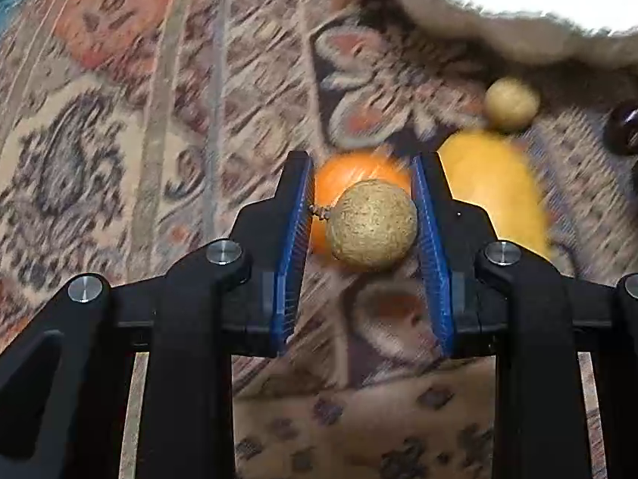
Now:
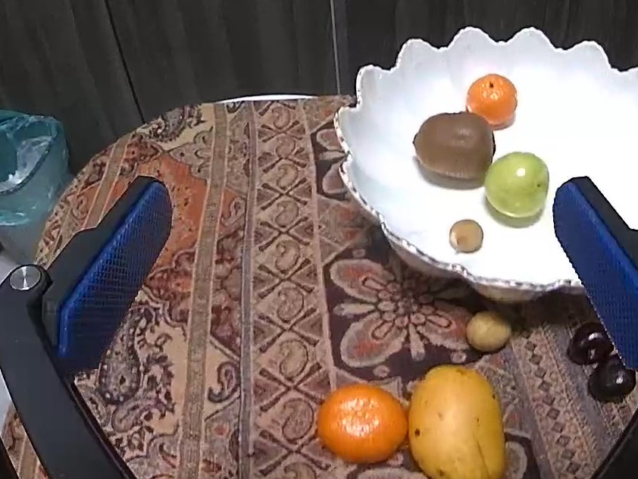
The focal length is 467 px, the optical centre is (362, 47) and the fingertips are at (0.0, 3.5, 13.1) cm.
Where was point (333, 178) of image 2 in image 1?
out of view
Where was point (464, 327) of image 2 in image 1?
[480, 101]
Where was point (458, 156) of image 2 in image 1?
out of view
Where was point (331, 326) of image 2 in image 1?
[319, 101]
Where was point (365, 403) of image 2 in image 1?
[368, 173]
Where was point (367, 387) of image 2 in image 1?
[367, 159]
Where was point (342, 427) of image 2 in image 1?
[342, 202]
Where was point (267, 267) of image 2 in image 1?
[243, 40]
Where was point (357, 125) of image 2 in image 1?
out of view
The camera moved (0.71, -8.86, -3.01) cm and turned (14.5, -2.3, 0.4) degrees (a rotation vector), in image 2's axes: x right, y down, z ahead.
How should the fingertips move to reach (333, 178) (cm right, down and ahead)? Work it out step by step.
Match in image 1: out of view, so can't triangulate
Estimated depth ≈ 37.1 cm
Right of the camera ≈ -2.4 cm
Down from the camera ≈ 10.7 cm
Offset = (right, down, depth) - fingertips = (-2.4, 10.7, 37.1) - (0.0, 3.5, 13.1) = (-2.4, 7.2, 24.0) cm
Would the fingertips close on that exact spot? no
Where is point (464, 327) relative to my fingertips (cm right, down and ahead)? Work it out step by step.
Match in image 1: (480, 101)
Lens distortion: too large to triangulate
Estimated depth ≈ 24.8 cm
Right of the camera ≈ 6.3 cm
Down from the camera ≈ 17.4 cm
Offset = (right, down, depth) - fingertips = (6.3, 17.4, 24.8) - (0.0, 3.5, 13.1) = (6.3, 13.9, 11.7) cm
Would the fingertips close on that exact spot? no
